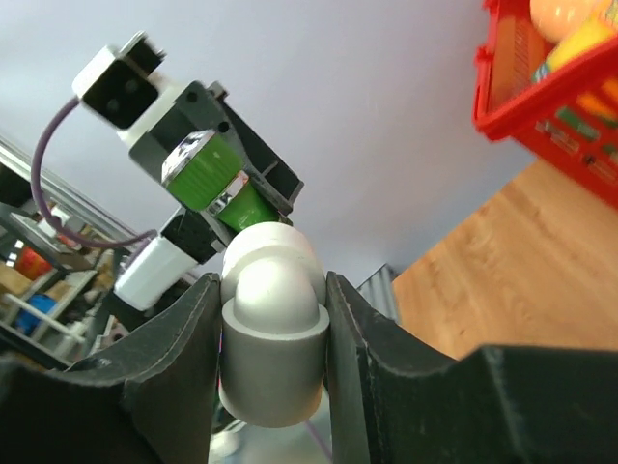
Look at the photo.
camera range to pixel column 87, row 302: 4.077 m
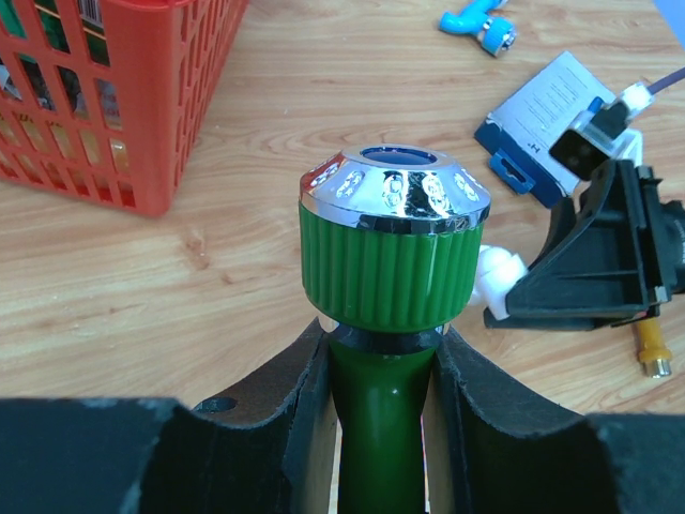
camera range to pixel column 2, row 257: 0.322 m
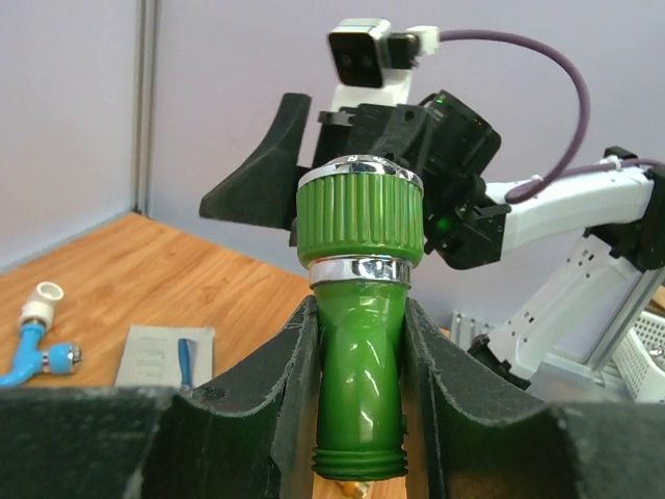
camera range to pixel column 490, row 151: 0.374 m
